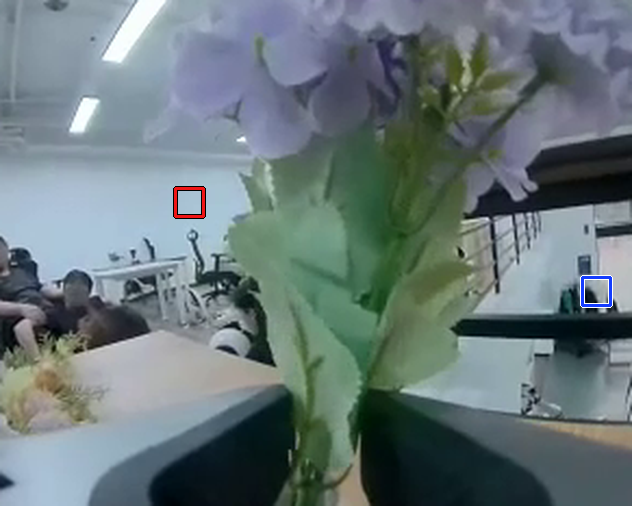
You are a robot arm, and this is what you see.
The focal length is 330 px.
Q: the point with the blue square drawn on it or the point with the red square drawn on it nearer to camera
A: the point with the blue square drawn on it
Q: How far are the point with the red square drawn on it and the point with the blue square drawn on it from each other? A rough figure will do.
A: around 7.3 meters
